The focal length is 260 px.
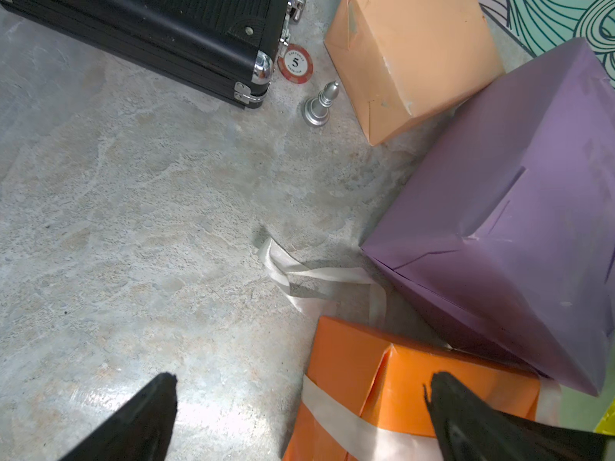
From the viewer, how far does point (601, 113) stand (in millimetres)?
232

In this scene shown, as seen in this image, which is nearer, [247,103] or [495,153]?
[495,153]

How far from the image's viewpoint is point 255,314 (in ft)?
0.773

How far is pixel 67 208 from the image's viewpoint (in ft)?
0.641

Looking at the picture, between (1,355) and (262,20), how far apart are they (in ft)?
0.970

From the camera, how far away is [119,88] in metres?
0.217

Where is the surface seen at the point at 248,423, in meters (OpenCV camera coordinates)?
(-0.053, 0.159, 0.224)

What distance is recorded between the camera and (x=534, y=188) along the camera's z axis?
188 millimetres

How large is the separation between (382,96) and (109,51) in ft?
0.791

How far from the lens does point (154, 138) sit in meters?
0.223

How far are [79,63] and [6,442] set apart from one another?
26.7 cm

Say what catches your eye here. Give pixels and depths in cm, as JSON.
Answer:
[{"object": "silver pawn", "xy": [320, 106], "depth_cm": 25.6}, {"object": "poker chip", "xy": [295, 63], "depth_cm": 27.7}, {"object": "black hard case", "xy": [162, 35], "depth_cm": 18.4}]

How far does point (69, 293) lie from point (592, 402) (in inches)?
21.33

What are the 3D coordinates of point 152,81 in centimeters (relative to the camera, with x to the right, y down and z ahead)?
(-13.7, -12.3, 22.7)

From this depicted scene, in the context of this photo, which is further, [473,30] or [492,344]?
[473,30]

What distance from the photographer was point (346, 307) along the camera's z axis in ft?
0.882

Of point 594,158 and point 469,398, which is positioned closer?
point 469,398

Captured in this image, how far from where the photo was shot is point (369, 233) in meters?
0.289
